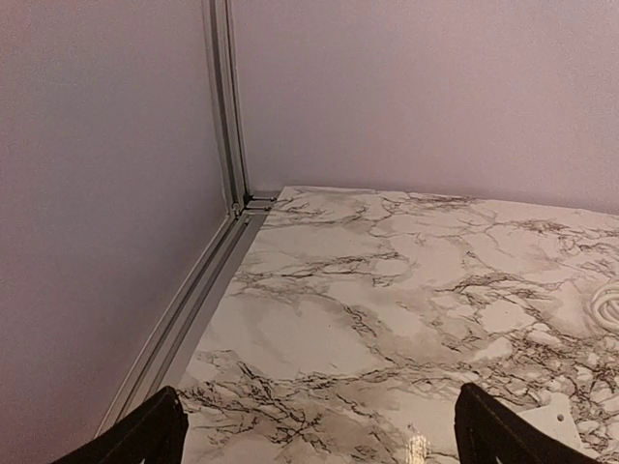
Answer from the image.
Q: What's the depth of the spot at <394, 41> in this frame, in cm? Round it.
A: 37 cm
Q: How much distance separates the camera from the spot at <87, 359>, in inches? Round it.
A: 8 in
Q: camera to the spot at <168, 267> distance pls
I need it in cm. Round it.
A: 35 cm
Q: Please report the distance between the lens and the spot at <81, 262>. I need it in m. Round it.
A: 0.21 m
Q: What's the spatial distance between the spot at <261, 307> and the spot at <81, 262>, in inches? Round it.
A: 6 in
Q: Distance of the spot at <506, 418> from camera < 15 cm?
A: yes
